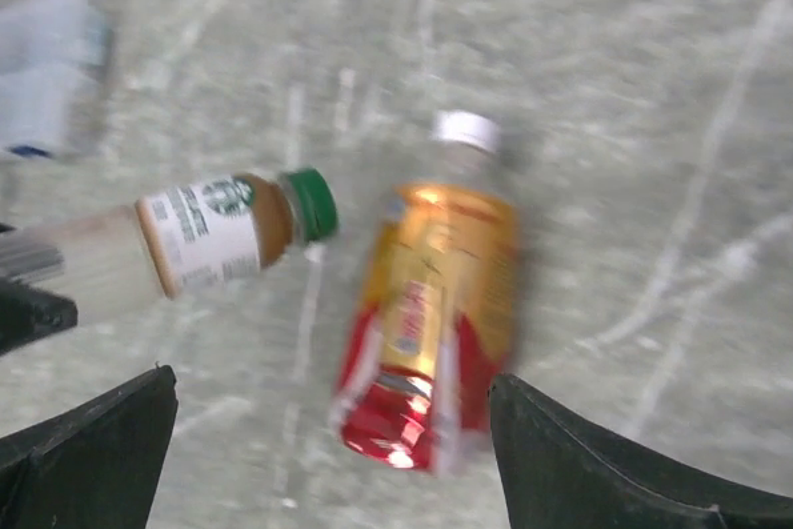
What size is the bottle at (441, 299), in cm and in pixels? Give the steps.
Actual size ≈ 18.0 cm
Edge pixels: (397, 467), (489, 119)
Apparent size = √((489 − 397)² + (467 − 119)²) = 360 px
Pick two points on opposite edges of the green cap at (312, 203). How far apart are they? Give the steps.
Actual size ≈ 3.8 cm
Edge pixels: (300, 169), (325, 238)
Apparent size = √((325 − 300)² + (238 − 169)²) = 73 px
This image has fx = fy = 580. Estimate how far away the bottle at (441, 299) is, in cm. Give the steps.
Distance = focal length × actual size ÷ apparent size = 580 × 18.0 ÷ 360 = 29.0 cm
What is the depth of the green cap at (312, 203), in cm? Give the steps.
Distance = focal length × actual size ÷ apparent size = 580 × 3.8 ÷ 73 = 30.2 cm
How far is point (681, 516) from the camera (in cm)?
6.1
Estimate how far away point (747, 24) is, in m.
0.278
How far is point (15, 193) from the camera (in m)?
0.559
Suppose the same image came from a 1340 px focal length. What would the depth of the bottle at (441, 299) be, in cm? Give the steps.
Distance = focal length × actual size ÷ apparent size = 1340 × 18.0 ÷ 360 = 67.0 cm
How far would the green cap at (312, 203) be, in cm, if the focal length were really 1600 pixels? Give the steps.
Distance = focal length × actual size ÷ apparent size = 1600 × 3.8 ÷ 73 = 83.3 cm
